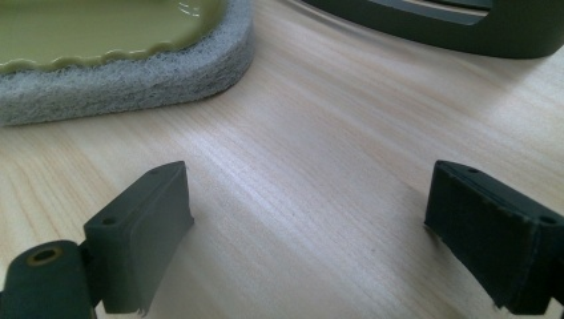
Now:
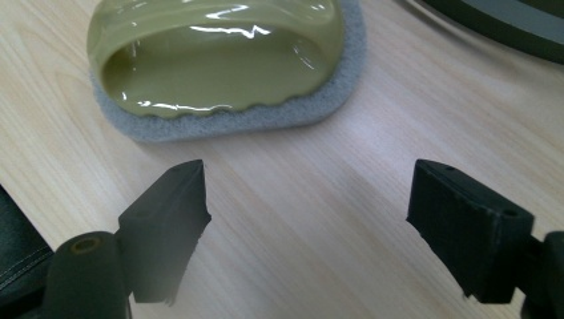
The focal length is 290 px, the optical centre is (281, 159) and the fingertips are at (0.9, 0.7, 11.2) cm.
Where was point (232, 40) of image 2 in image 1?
out of view
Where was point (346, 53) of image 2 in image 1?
[228, 8]
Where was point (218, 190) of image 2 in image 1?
[58, 184]
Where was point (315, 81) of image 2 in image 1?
[190, 29]
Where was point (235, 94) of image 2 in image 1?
[89, 44]
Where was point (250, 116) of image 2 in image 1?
[107, 70]
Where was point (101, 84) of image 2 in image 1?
out of view
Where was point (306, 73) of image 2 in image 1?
[180, 19]
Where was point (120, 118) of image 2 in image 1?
out of view
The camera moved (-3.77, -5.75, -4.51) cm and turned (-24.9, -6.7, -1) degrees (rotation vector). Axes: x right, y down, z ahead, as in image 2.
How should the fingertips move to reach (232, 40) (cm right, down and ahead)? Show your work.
In image 1: out of view, so can't triangulate
Depth ≈ 12.0 cm
Right of the camera = (x − centre x) × depth / focal length = (232 − 281) × 12.0 / 290 = -2.0 cm
Down from the camera = (y − centre y) × depth / focal length = (40 − 159) × 12.0 / 290 = -4.9 cm
From the fingertips = (right, down, depth) − fingertips = (-2.0, -4.9, 12.0) − (0.9, 0.7, 11.2) = (-2.9, -5.6, 0.8) cm
Would closing now pinch that exact spot? no
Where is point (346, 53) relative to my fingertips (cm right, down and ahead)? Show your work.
In image 1: (228, 8)
Lens distortion: small
With the camera's turn undone = (228, 8) rotated by (24.9, 6.7, 1) degrees = (252, -213)
Shift in y = -213 − 53 = -266 px
Pixels from centre = -213 − 159 = -372 px
Depth = (focal length × move down − pixels from centre × move ahead) / shift = (290 × (-5.75) − (-372) × (-4.51)) / (-266) = (-1667.5 − 1677.72) / (-266) = -3345.22 / (-266) = 12.6 cm
Right of the camera = (x − centre x) × depth / focal length = (346 − 281) × 12.6 / 290 = 2.8 cm
Down from the camera = (y − centre y) × depth / focal length = (53 − 159) × 12.6 / 290 = -4.6 cm
From the fingertips = (right, down, depth) − fingertips = (2.8, -4.6, 12.6) − (0.9, 0.7, 11.2) = (1.9, -5.3, 1.4) cm
Would closing now pinch that exact spot? no
